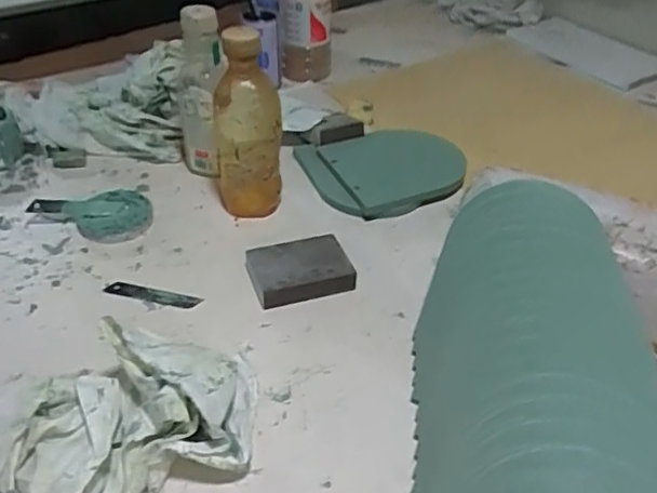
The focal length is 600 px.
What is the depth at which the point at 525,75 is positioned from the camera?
43.43 inches

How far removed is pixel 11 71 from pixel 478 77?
2.676 ft

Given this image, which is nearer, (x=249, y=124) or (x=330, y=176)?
(x=249, y=124)

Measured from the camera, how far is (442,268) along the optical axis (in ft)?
1.80

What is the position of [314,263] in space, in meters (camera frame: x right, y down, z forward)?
(-0.014, 0.017, 0.629)

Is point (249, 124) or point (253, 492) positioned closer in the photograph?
point (253, 492)

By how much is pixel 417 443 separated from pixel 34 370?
1.150 ft

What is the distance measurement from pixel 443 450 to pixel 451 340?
3.68 inches

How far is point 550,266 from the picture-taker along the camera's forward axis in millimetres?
471

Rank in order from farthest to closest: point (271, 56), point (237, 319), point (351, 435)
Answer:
1. point (271, 56)
2. point (237, 319)
3. point (351, 435)

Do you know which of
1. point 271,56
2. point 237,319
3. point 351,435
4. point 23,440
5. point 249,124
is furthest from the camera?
point 271,56

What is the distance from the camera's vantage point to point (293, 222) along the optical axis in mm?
697

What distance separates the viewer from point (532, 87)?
1.08 metres

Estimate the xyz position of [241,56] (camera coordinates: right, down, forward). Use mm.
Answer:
(-88, -193, 613)

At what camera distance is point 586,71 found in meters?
1.14

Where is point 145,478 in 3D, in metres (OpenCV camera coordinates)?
(-0.135, 0.171, 0.444)

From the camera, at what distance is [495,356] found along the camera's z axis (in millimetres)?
431

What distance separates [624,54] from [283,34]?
0.65 metres

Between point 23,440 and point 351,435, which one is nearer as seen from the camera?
point 23,440

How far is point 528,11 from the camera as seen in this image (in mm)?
1261

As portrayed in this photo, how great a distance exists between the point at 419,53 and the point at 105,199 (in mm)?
864

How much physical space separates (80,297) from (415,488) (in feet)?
1.25

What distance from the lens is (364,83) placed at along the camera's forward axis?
1036mm
